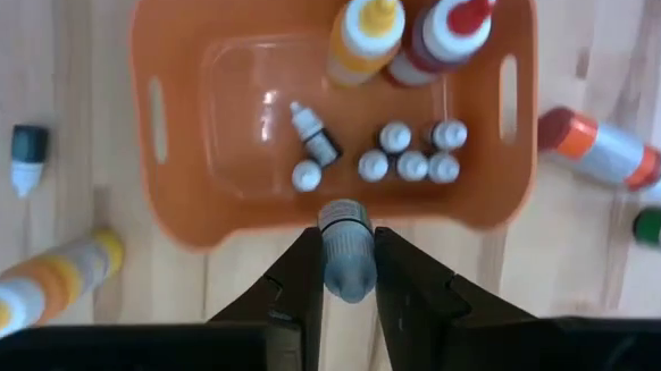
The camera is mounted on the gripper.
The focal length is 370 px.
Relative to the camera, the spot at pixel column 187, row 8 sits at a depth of 20.0 cm.
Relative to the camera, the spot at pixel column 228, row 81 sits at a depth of 25.4 cm.
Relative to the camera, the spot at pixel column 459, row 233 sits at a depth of 28.3 cm.
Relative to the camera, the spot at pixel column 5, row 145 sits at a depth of 25.0 cm.
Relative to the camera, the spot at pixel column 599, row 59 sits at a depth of 27.4 cm.
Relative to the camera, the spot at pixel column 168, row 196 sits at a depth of 19.6 cm.
